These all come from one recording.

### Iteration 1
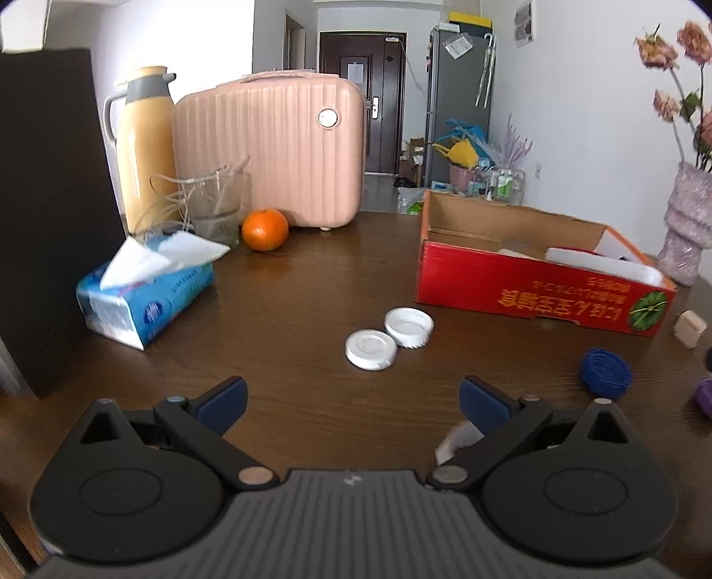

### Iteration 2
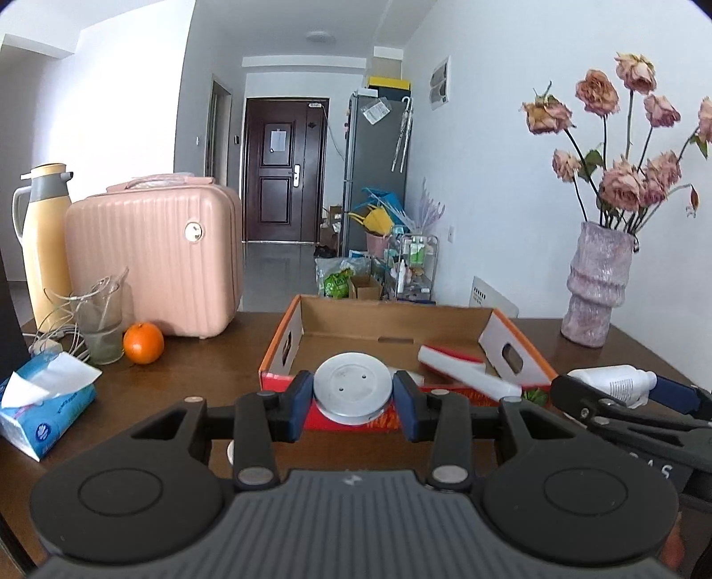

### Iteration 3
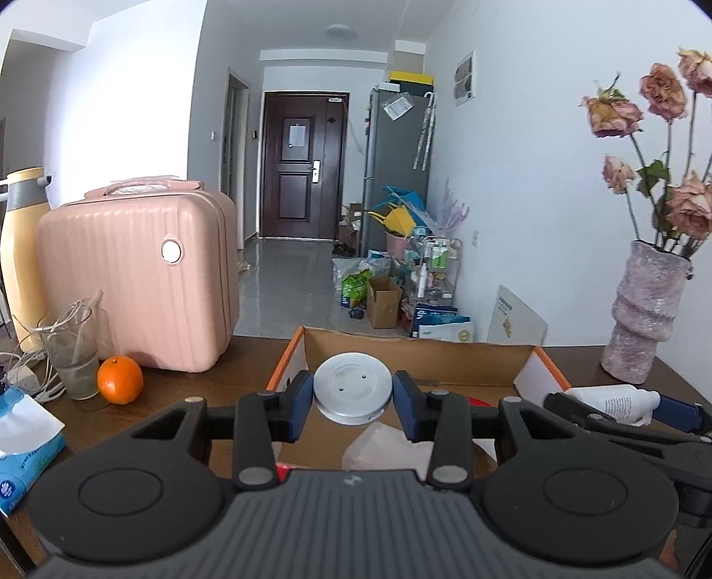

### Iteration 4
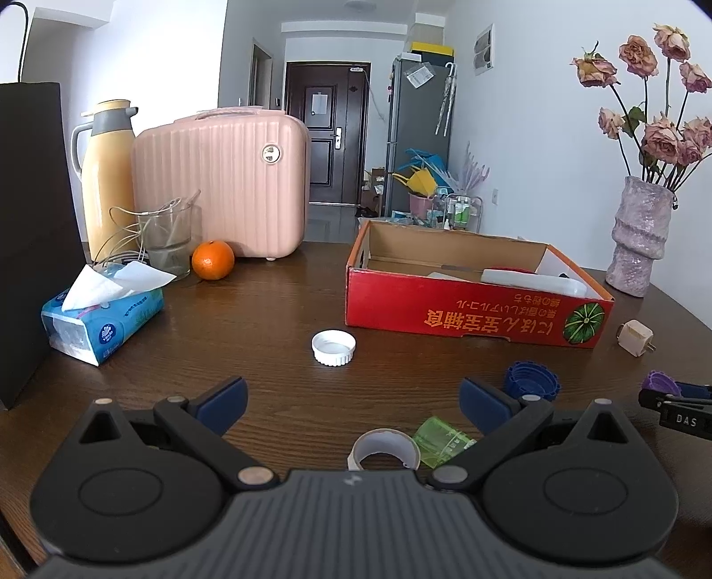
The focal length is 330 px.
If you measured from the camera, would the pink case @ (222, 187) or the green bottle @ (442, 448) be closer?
the green bottle

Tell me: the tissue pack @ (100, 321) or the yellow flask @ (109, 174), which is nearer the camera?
the tissue pack

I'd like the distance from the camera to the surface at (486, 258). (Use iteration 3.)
159.9 centimetres

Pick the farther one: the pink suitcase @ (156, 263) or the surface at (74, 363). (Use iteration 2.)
the pink suitcase @ (156, 263)

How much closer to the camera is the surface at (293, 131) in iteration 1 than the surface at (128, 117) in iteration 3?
154.6 centimetres

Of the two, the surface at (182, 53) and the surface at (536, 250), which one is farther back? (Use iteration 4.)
the surface at (182, 53)

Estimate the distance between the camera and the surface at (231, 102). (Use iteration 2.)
336.1 centimetres

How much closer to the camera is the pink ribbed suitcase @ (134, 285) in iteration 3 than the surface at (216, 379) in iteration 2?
5.9 centimetres

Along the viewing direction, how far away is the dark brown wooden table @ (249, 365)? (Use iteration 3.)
44.5 centimetres

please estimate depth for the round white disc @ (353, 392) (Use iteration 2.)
14.3 centimetres

